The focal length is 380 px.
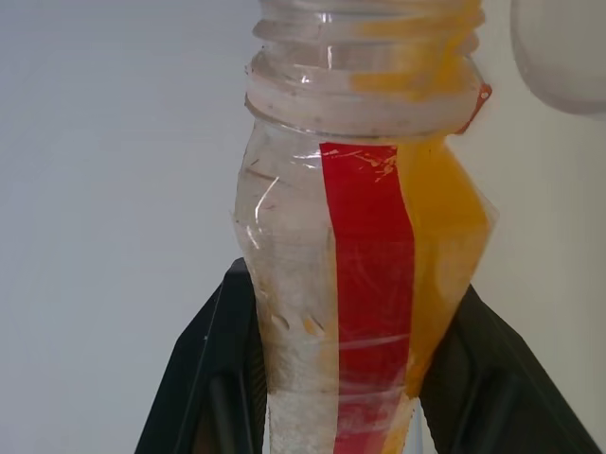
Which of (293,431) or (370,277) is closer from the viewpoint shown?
(370,277)

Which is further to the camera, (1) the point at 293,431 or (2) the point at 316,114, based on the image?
(1) the point at 293,431

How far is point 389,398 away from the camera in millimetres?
72

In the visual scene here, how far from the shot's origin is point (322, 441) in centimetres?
8.2

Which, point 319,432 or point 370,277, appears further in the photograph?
point 319,432

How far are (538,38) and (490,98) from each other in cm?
7.2

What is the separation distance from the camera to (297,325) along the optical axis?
6.6 cm

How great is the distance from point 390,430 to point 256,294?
0.139 ft

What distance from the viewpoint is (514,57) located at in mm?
345

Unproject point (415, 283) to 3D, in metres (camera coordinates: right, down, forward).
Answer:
(0.018, 0.009, 0.060)

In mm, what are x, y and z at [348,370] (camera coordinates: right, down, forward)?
(8, 26, 68)

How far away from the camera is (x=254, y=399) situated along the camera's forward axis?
0.227 feet

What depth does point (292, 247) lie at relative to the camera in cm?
6.0

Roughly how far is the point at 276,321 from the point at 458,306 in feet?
0.11

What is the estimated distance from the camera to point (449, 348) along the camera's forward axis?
0.07 m

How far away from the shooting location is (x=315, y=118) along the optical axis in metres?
0.06

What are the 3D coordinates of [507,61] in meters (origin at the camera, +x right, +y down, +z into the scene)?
(0.196, -0.161, 0.354)

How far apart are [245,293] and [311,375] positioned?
0.066 ft

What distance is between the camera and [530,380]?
0.06 meters

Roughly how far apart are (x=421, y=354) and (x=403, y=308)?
0.040 ft
